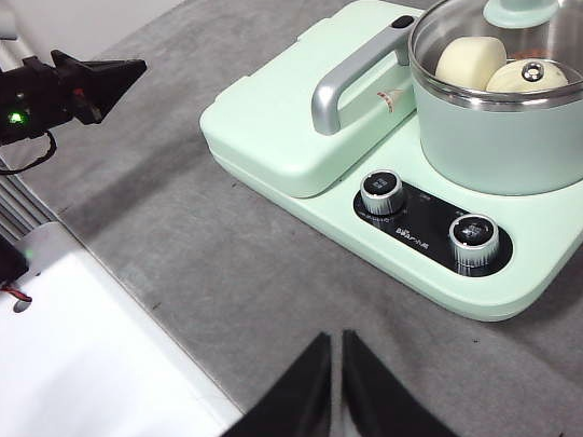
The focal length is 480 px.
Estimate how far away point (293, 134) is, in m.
0.42
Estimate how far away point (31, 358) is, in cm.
44.1
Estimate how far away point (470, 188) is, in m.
0.38
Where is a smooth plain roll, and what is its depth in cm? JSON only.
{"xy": [470, 59], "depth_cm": 37.4}
